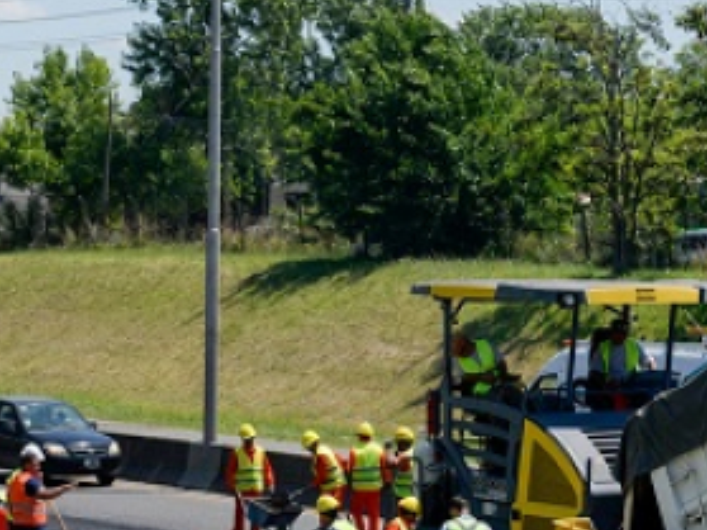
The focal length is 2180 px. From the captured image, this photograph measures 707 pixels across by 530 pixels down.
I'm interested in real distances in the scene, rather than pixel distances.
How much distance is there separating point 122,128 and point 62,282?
50.3ft

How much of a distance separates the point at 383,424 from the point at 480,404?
23052mm

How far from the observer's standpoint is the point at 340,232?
5286 cm

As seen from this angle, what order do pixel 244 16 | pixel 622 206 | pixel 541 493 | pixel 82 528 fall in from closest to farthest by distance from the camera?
1. pixel 541 493
2. pixel 82 528
3. pixel 622 206
4. pixel 244 16

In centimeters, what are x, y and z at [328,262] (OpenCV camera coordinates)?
(-61, -6, 5229)

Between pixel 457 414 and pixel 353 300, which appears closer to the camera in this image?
pixel 457 414

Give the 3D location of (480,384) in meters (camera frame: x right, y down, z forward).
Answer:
(1.06, 1.00, 18.44)

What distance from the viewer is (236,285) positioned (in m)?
53.3

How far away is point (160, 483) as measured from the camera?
111ft

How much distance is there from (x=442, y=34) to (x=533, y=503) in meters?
35.3

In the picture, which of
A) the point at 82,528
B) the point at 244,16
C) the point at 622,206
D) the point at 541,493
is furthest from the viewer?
the point at 244,16

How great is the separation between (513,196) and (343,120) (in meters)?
4.41

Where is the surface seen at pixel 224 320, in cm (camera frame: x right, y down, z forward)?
(-304, 131, 5129)

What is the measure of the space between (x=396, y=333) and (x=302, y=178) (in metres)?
15.6

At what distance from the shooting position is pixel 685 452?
16.0 meters

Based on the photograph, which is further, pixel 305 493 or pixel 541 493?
pixel 305 493

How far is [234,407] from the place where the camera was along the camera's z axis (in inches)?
1777

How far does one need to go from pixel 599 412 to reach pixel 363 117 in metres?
33.7

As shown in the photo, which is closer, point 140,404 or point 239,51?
point 140,404

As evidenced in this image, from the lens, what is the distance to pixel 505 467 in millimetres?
17873

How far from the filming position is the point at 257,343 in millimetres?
49079

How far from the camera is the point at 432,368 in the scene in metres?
43.3

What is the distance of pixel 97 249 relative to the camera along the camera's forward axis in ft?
205
